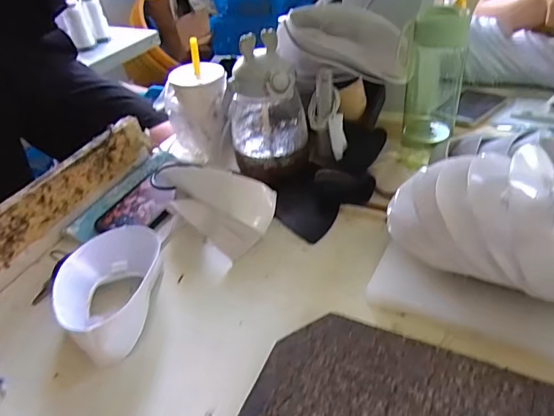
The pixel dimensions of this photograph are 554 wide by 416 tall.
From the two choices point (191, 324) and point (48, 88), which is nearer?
point (191, 324)

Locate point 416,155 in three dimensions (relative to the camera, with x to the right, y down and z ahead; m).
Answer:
(0.213, -0.080, 0.665)

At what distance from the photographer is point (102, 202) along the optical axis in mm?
654

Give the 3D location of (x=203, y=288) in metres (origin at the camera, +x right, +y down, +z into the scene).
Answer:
(-0.086, 0.095, 0.528)

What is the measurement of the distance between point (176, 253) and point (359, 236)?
0.234m

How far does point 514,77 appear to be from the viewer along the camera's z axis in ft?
2.577

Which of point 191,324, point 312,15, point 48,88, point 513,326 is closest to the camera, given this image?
point 513,326

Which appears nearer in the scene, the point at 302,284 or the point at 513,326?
the point at 513,326

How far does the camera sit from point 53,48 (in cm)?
85.6

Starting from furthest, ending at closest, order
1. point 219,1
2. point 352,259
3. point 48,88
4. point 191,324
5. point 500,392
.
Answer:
point 219,1
point 48,88
point 352,259
point 191,324
point 500,392

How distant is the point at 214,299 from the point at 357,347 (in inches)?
6.89

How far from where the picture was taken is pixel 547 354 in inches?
15.88

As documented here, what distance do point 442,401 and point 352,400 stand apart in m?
0.077

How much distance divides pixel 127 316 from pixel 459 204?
348mm

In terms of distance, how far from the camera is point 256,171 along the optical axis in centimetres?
63.3

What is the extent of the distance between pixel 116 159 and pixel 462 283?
0.507 meters

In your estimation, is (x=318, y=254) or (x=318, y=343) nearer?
(x=318, y=343)

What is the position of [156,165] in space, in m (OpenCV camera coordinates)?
(-0.190, -0.066, 0.712)

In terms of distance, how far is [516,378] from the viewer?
0.381 meters

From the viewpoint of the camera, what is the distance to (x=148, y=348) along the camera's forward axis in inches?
18.68

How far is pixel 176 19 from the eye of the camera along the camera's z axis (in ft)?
6.232

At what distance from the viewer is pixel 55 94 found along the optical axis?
2.947ft

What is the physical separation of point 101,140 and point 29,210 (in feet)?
0.442
